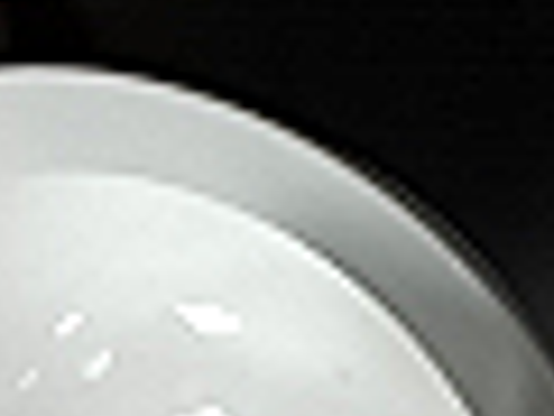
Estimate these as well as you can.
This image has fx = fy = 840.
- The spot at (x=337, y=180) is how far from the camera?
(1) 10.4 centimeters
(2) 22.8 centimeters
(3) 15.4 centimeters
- 3
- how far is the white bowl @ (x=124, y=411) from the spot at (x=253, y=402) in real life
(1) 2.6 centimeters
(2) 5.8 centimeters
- 1
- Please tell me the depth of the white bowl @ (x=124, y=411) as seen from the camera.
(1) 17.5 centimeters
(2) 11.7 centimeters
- 1
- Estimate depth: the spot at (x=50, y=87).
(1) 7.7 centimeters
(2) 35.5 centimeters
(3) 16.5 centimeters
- 3
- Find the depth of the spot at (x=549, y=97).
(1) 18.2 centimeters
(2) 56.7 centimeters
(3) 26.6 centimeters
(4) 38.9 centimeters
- 4
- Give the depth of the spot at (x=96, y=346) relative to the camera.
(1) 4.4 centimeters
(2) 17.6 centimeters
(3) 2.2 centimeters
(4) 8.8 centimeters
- 2
